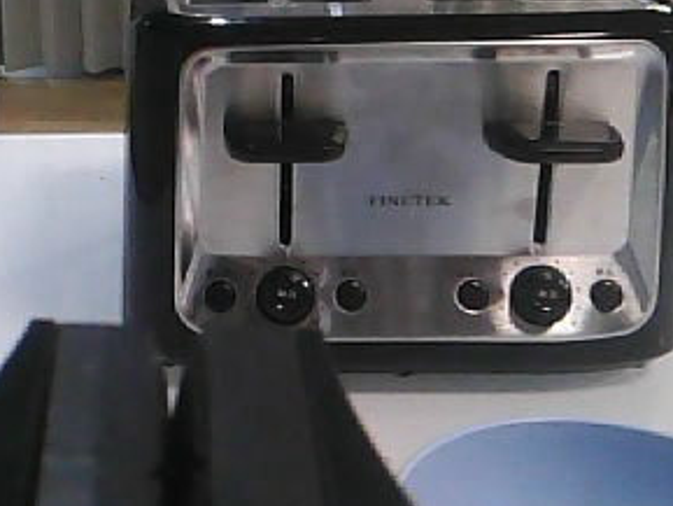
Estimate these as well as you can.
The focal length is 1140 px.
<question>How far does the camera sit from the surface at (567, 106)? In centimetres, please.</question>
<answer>51.2 cm.</answer>
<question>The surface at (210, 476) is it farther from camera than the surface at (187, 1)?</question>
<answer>no</answer>
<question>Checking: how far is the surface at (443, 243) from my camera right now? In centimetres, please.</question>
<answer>The camera is 53.2 cm from the surface at (443, 243).</answer>
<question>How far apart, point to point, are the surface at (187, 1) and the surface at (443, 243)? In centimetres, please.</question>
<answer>Straight line: 16.6 cm.</answer>
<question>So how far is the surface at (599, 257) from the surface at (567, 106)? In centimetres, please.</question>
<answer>My estimate is 7.4 cm.</answer>
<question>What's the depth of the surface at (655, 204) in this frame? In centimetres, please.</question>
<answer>53.2 cm, roughly.</answer>
